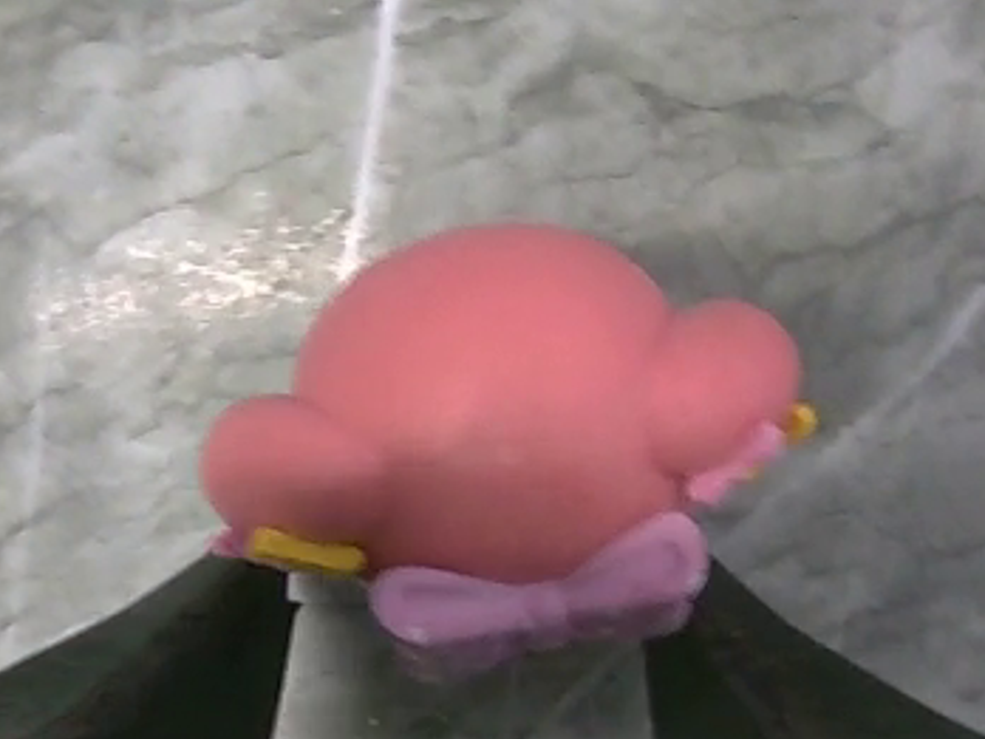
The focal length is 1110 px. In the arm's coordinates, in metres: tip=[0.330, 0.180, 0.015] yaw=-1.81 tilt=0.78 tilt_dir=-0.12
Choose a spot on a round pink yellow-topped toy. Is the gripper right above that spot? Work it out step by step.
Round pink yellow-topped toy: pixel (496, 443)
Where the gripper would land: (463, 553)
Gap right in the picture ≈ 0.011 m
Gap up in the picture ≈ 0.020 m
Picture right, in the arm's axes = (cos(yaw), sin(yaw)) = (cos(-1.81), sin(-1.81)) = (-0.237, -0.972)
Picture up, in the arm's axes = (-sin(yaw), cos(yaw)) = (0.972, -0.237)
Move = gap right × picture right + gap up × picture up = 0.011 × (-0.237, -0.972) + 0.020 × (0.972, -0.237) = (0.017, -0.015) m
Target = tip + move = (0.330, 0.180) + (0.017, -0.015) = (0.347, 0.165) m
Distance to move = √(0.017² + (-0.015)²) = 0.023 m
Lined up (within 0.02 m)? 0.023 ≥ 0.02, so no
